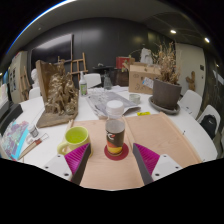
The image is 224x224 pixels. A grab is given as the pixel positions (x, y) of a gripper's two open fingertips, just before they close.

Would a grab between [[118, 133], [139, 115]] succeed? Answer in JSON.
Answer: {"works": false, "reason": "misses"}

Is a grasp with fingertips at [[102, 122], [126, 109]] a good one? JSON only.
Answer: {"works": true}

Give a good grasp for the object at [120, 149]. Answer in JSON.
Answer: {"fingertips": [[102, 115], [127, 116]]}

